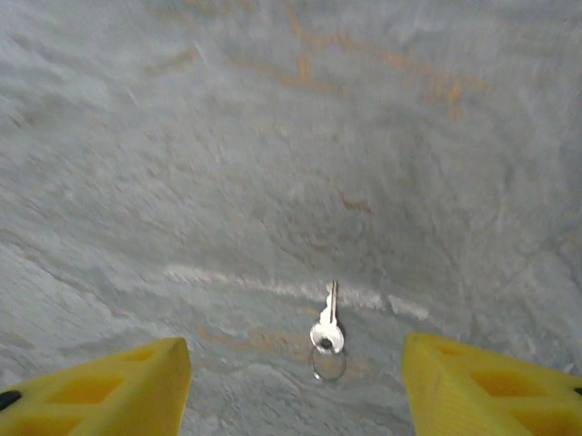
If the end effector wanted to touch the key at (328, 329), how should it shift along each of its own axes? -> 1.4 cm right, 3.0 cm down, 4.1 cm forward
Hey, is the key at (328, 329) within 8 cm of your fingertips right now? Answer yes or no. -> yes
